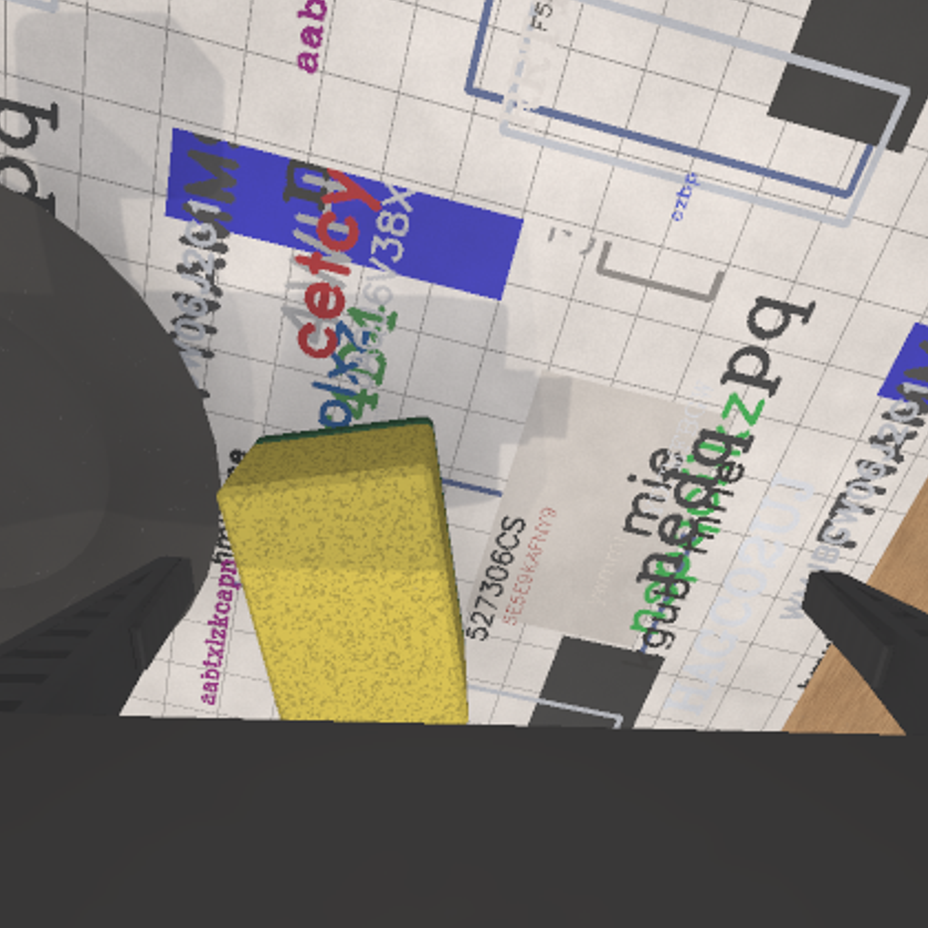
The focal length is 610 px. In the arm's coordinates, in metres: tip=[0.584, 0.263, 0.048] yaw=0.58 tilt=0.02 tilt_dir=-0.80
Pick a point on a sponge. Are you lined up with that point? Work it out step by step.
Sponge: pixel (350, 573)
Where the gripper would land: (469, 392)
Error right in the image ≈ -0.034 m
Error up in the image ≈ -0.040 m
Image right, in the arm's axes = (cos(yaw), sin(yaw)) = (cos(0.58), sin(0.58)) = (0.836, 0.548)
Image up, in the arm's axes = (-sin(yaw), cos(yaw)) = (-0.548, 0.836)
Move = error right × image right + error up × image up = -0.034 × (0.836, 0.548) + (-0.040) × (-0.548, 0.836) = (-0.007, -0.052) m
Goal = tip + move = (0.584, 0.263) + (-0.007, -0.052) = (0.577, 0.211) m
Length of the move = √((-0.007)² + (-0.052)²) = 0.052 m
Lined up (within 0.02 m)? 0.052 ≥ 0.02, so no
